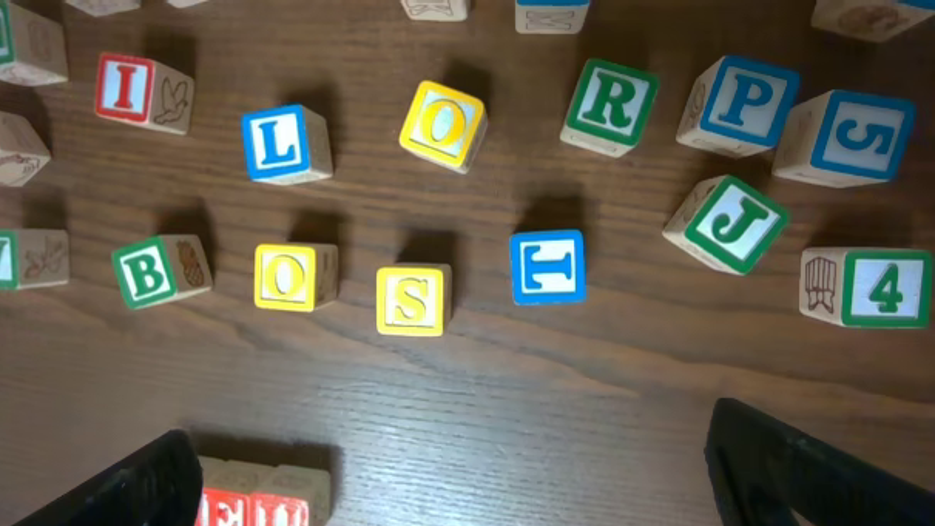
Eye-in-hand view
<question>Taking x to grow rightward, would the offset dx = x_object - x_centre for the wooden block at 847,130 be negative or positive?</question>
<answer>Positive</answer>
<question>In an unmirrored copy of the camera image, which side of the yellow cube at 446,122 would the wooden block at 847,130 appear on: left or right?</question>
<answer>Right</answer>
